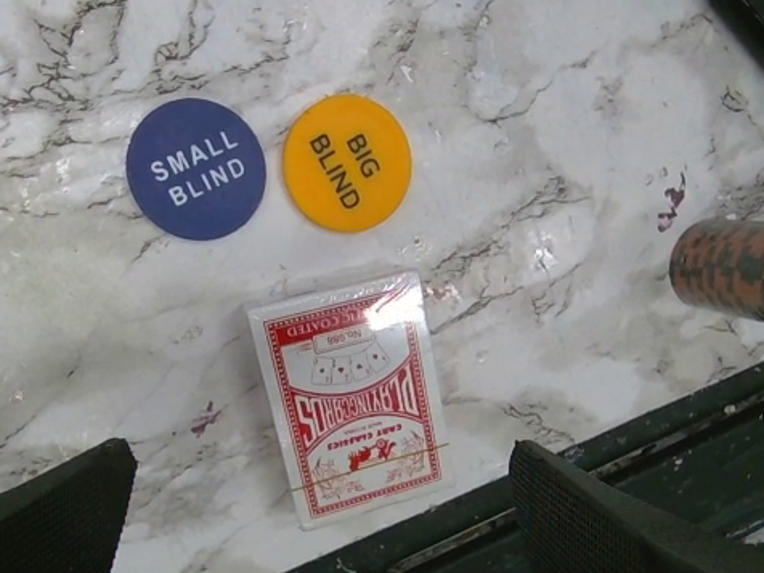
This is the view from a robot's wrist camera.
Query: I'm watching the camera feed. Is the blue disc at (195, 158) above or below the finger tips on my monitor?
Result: above
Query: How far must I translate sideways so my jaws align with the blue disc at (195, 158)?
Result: left: 4.7 cm
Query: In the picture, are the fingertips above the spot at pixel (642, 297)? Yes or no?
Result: no
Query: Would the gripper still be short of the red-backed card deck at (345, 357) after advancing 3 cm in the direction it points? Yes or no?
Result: yes
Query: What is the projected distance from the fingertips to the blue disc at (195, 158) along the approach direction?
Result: 11.7 cm
